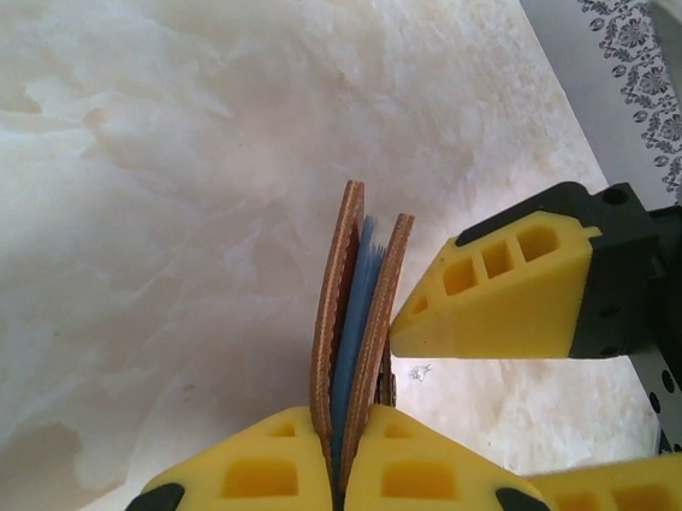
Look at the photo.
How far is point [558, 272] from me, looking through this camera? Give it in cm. 12.4 centimetres
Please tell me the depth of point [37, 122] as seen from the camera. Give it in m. 0.140 metres
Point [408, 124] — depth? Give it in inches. 11.1 inches
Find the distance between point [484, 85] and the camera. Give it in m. 0.380 metres
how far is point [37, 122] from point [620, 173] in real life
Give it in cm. 63.0 centimetres
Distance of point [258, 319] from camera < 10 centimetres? No
